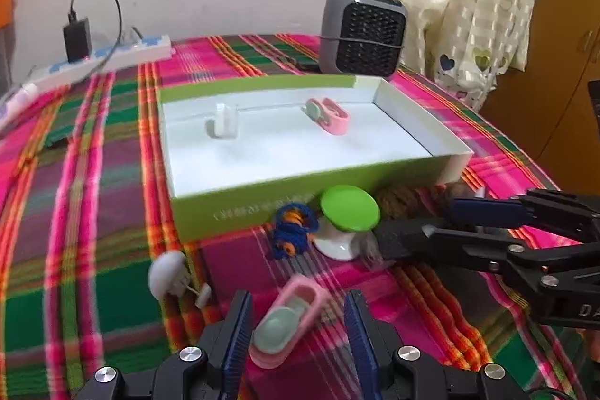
Q: the blue-orange toy how wide
A rough figure will do.
A: 2 cm
Q: From the camera's point of view, is the pink clip at (328,114) or the blue-orange toy farther away?
A: the pink clip
Q: How far back from the lens is the grey fan heater? A rough figure will do.
A: 29 cm
Q: Find the distance between the pink clip at (328,114) and the blue-orange toy at (297,223). A rough figure will do.
A: 13 cm
